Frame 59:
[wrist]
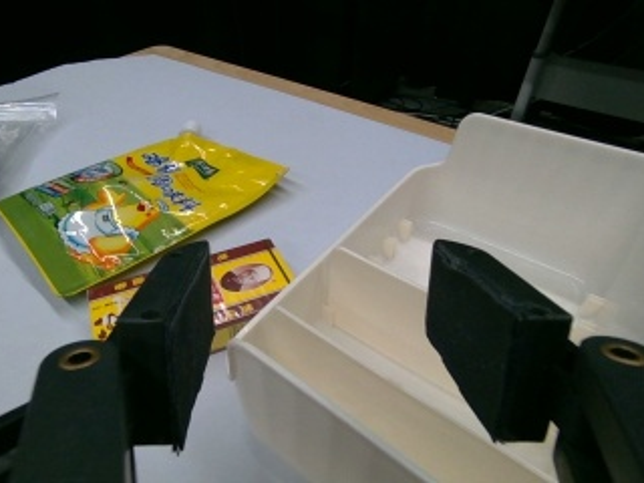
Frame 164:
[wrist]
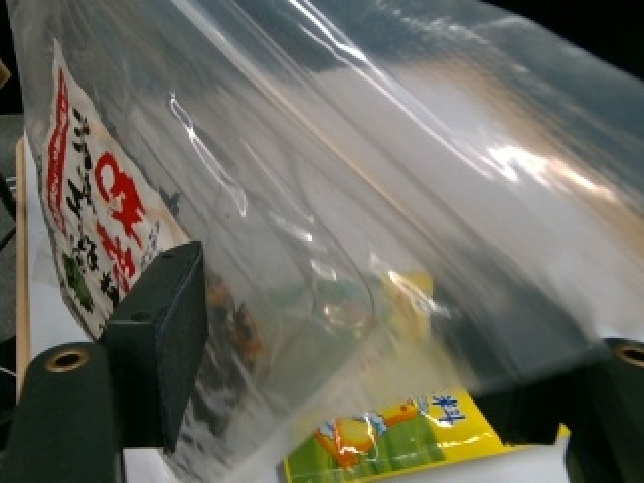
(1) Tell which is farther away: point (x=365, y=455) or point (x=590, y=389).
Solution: point (x=365, y=455)
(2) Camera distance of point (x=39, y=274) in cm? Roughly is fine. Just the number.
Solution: 34
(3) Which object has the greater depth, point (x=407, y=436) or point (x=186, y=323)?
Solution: point (x=407, y=436)
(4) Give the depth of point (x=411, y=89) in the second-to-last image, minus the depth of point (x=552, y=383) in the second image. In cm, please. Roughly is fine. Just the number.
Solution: 217
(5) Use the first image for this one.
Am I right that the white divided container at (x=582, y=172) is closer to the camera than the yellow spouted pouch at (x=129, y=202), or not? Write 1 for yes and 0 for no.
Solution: 1
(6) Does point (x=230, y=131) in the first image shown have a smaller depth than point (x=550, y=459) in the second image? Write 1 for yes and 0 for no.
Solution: 0
